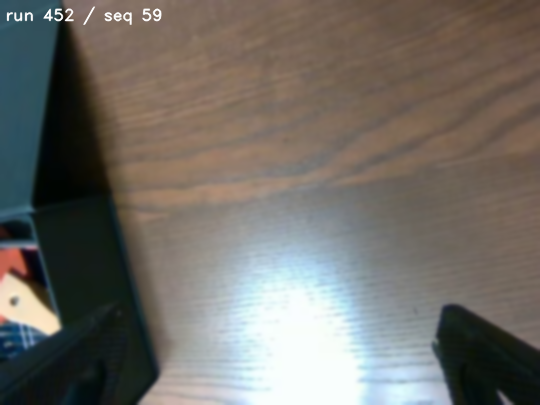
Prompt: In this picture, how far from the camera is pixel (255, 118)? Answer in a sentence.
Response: Pixel (255, 118) sits about 281 millimeters away.

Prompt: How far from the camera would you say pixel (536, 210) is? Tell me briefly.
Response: Maybe 240 millimeters.

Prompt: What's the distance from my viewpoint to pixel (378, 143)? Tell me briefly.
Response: Somewhere near 260 millimeters.

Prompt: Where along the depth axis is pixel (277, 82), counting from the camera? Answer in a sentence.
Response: It's about 272 millimeters away.

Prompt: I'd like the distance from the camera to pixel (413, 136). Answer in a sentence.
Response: Pixel (413, 136) sits about 253 millimeters away.

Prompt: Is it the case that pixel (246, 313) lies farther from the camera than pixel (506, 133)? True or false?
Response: True

